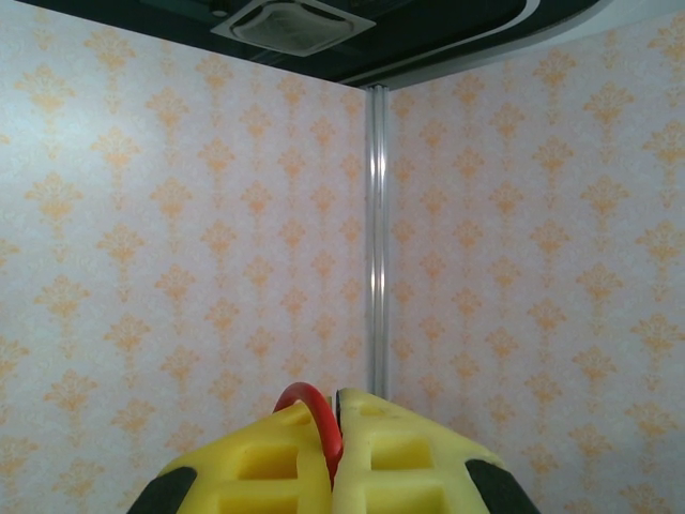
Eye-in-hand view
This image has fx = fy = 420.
Prompt: Can you tell if point (213,147) is closer to the camera than point (271,443)? (yes/no)
Response: No.

Prompt: I'm trying to figure out how much farther back point (487,261) is than point (116,435). Any idea (cm)?
Response: 14.5 cm.

Prompt: Not the pixel distance, the real one: how far is point (487,261) from point (554,186) (cm)?
Response: 16.2 cm.

Prompt: How far do you reckon point (271,443) is from point (221,395) (cm)?
Response: 66.6 cm.

Prompt: What is the distance between the camera and point (538,479) (cm)?
Response: 69.2 cm.

Prompt: What's the camera depth reading for point (221,395) (cm)?
Response: 68.4 cm.

Prompt: Please tell me the depth of point (554,186) as seen from the camera. Give it in cm.
Response: 63.3 cm.

